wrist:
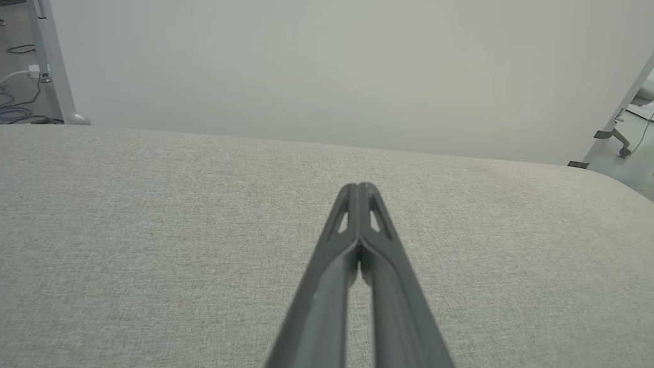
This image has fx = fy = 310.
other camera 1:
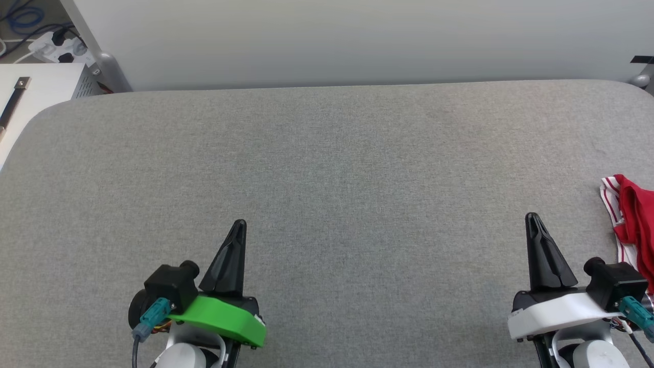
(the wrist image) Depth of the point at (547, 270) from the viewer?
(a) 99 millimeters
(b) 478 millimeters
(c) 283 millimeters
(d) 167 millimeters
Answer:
c
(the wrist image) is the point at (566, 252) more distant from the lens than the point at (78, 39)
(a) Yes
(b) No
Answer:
b
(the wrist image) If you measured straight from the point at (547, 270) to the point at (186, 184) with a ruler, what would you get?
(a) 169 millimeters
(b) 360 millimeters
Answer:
b
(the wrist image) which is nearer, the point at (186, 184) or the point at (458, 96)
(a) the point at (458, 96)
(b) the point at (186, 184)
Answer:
b
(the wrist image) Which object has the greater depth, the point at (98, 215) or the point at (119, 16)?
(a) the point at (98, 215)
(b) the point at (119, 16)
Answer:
b
